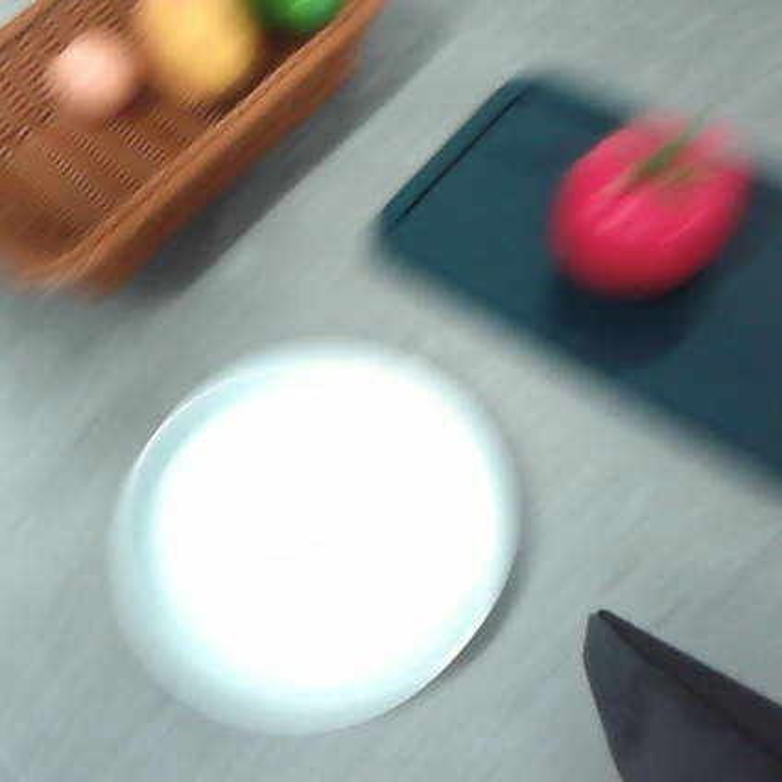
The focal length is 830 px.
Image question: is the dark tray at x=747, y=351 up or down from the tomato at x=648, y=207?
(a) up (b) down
b
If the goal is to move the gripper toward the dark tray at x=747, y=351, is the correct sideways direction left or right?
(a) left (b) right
b
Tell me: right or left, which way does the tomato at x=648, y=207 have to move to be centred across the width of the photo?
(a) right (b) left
b
